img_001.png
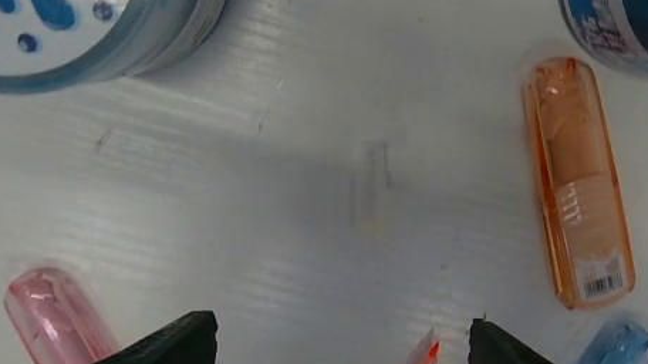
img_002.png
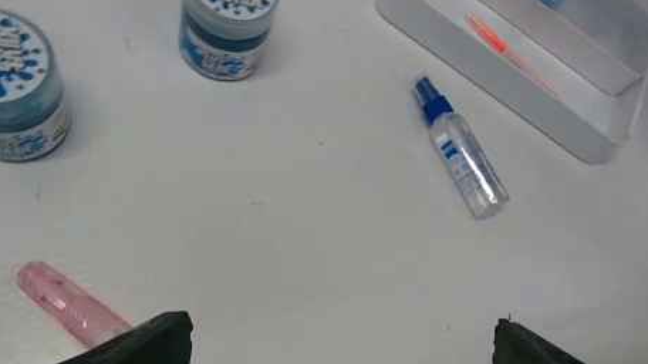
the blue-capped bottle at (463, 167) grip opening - 31 millimeters
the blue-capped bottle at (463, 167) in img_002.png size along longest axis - 131 millimeters
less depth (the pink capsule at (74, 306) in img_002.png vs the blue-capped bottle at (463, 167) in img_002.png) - the pink capsule
